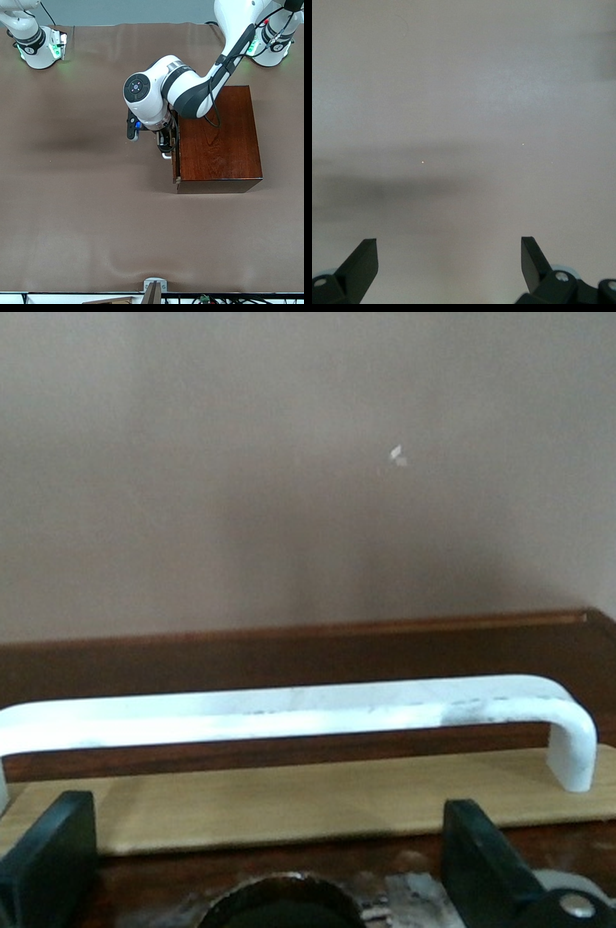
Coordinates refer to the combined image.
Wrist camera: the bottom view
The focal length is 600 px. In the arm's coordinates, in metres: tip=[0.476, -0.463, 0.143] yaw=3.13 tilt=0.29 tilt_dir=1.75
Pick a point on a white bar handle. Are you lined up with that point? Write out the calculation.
White bar handle: pixel (275, 710)
Going straight down, the gripper lands at: (271, 826)
Error right in the picture: about 0.003 m
Error up in the picture: about 0.036 m
Picture right, in the arm's axes = (cos(yaw), sin(yaw)) = (cos(3.13), sin(3.13)) = (-1.000, 0.012)
Picture up, in the arm's axes = (-sin(yaw), cos(yaw)) = (-0.012, -1.000)
Move = error right * picture right + error up * picture up = 0.003 * (-1.000, 0.012) + 0.036 * (-0.012, -1.000) = (-0.003, -0.036) m
Target = tip + move = (0.476, -0.463) + (-0.003, -0.036) = (0.473, -0.499) m
Distance to move = sqrt((-0.003)^2 + (-0.036)^2) = 0.036 m
Lined up (within 0.02 m)? 0.036 >= 0.02, so no
